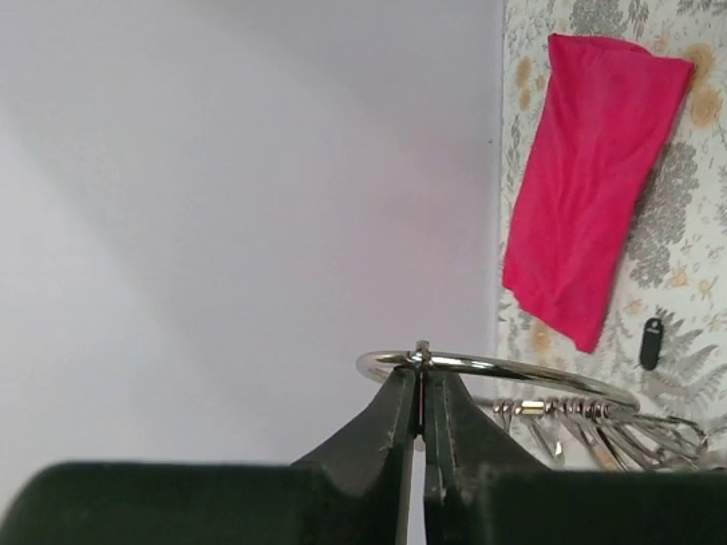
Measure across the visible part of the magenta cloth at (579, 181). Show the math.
Physical span ≈ 29.4 cm
Edges: (536, 316), (625, 42)
Apparent span = √((625 − 536)² + (316 − 42)²) = 288 px
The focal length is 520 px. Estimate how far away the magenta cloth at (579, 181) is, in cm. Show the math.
Distance from the camera = focal length × physical span ÷ apparent span = 520 × 29.4 ÷ 288 = 53.1 cm
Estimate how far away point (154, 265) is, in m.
0.612
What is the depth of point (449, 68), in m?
0.756
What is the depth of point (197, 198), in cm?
62.9
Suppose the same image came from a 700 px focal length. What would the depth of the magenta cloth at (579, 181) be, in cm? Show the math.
Distance from the camera = focal length × physical span ÷ apparent span = 700 × 29.4 ÷ 288 = 71.5 cm
